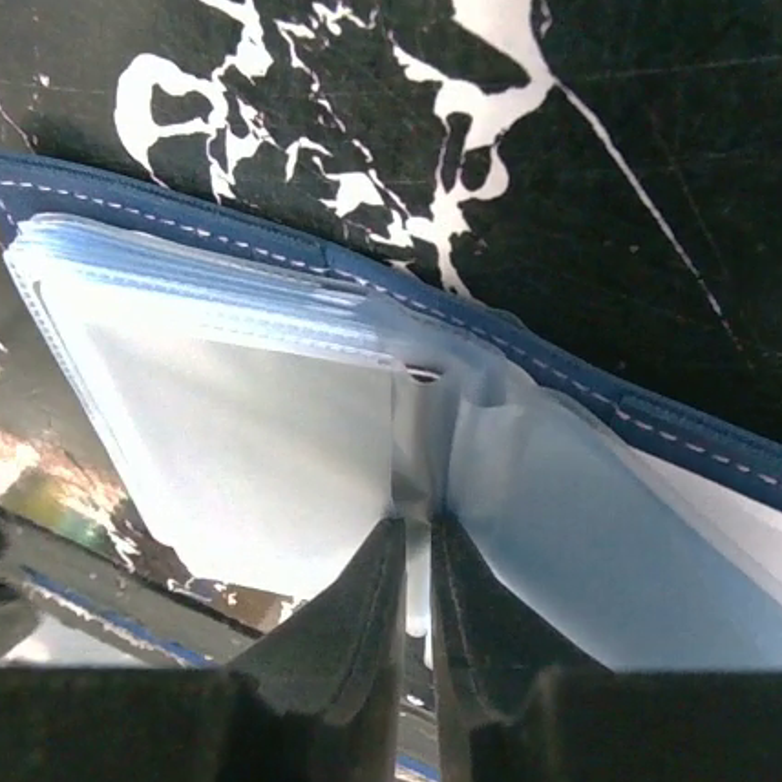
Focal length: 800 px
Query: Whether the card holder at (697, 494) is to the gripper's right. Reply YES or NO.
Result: YES
